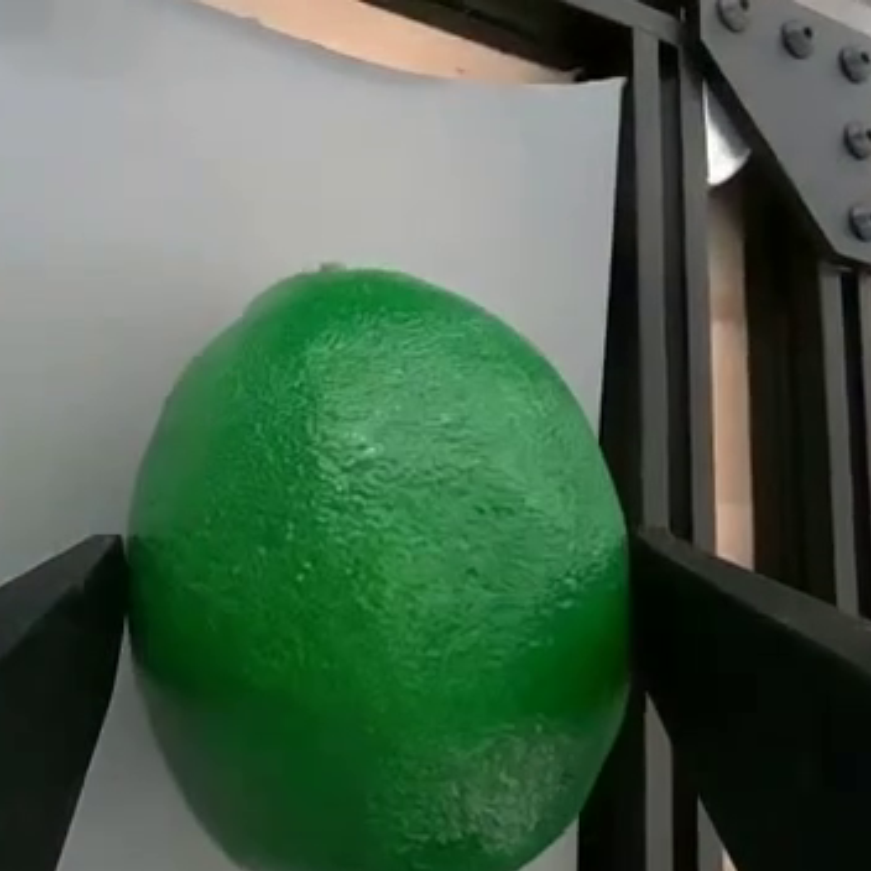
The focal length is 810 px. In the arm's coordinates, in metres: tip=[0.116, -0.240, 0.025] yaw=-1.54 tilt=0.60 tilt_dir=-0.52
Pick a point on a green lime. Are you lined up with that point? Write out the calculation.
Green lime: at (372, 582)
Where the gripper would land if it went straight down: (396, 572)
Gap right in the image: about -0.012 m
Gap up in the image: about 0.000 m
Image right, in the arm's axes = (cos(yaw), sin(yaw)) = (cos(-1.54), sin(-1.54)) = (0.031, -1.000)
Image up, in the arm's axes = (-sin(yaw), cos(yaw)) = (1.000, 0.031)
Move = gap right * image right + gap up * image up = -0.012 * (0.031, -1.000) + 0.000 * (1.000, 0.031) = (0.000, 0.012) m
New position = tip + move = (0.116, -0.240) + (0.000, 0.012) = (0.116, -0.228) m
Distance to move = sqrt(0.000^2 + 0.012^2) = 0.012 m
Lined up (within 0.02 m)? 0.012 < 0.02, so yes
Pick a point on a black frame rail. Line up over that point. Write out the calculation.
Black frame rail: at (770, 372)
Where the gripper would land if it went straight down: (396, 572)
Gap right in the image: about 0.133 m
Gap up in the image: about 0.049 m
Image right, in the arm's axes = (cos(yaw), sin(yaw)) = (cos(-1.54), sin(-1.54)) = (0.031, -1.000)
Image up, in the arm's axes = (-sin(yaw), cos(yaw)) = (1.000, 0.031)
Move = gap right * image right + gap up * image up = 0.133 * (0.031, -1.000) + 0.049 * (1.000, 0.031) = (0.053, -0.131) m
New position = tip + move = (0.116, -0.240) + (0.053, -0.131) = (0.169, -0.371) m
Distance to move = sqrt(0.053^2 + (-0.131)^2) = 0.141 m
Lined up to begin with (within 0.02 m)? 0.141 >= 0.02, so no
